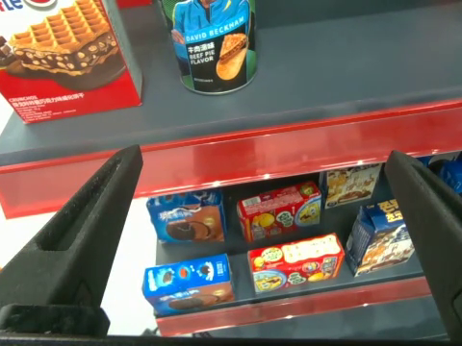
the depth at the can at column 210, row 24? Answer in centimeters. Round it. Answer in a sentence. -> From the viewpoint of this photo, the can at column 210, row 24 is 20 cm away.
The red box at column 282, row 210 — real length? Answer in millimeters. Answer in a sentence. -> The object referred to as the red box at column 282, row 210 is roughly 151 mm long.
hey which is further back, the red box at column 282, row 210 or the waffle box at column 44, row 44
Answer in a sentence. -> Of the red box at column 282, row 210 and the waffle box at column 44, row 44, the one farther from the camera is the red box.
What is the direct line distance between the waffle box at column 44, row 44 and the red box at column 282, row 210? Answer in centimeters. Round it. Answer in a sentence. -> The real-world distance between the waffle box at column 44, row 44 and the red box at column 282, row 210 is approximately 44 cm.
